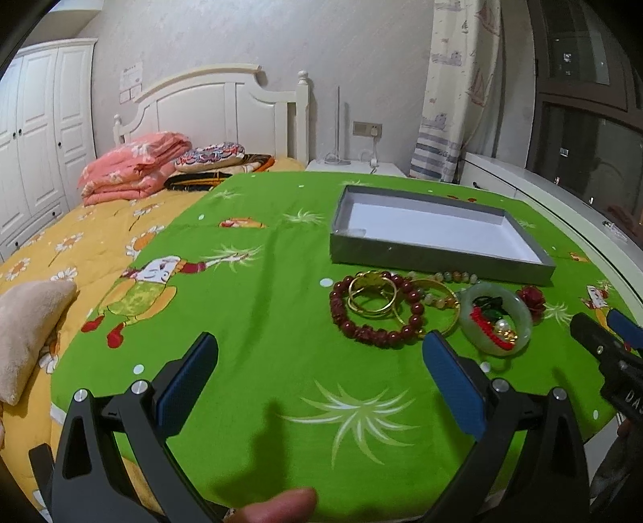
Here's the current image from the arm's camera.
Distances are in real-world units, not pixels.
d(the point at (x=162, y=212), the point at (x=472, y=89)): 131.1 cm
estimated depth of the point at (x=162, y=212): 80.3 cm
closer to viewer the point at (x=472, y=89) vs the point at (x=482, y=352): The point at (x=482, y=352)
the point at (x=141, y=270)–the point at (x=149, y=180) distance: 112.9 cm
the point at (x=141, y=270) camera depth: 24.4 cm
the point at (x=415, y=445) depth: 11.1 cm
lens-to-point at (x=408, y=72) distance: 106.2 cm
